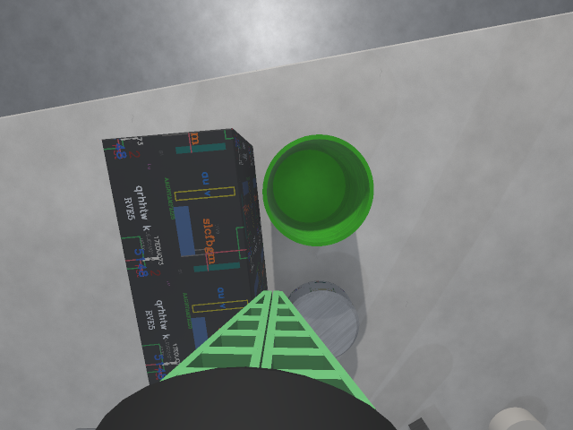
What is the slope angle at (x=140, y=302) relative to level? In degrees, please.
0

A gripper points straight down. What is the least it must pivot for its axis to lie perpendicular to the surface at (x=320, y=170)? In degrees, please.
0

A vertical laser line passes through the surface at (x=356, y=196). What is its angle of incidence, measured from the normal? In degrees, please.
88

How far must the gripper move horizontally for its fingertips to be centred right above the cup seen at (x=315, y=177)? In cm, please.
6.1

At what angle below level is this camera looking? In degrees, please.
80

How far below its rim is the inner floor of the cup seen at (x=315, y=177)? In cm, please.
7.0

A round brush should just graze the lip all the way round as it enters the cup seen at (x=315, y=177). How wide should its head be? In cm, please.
8.8

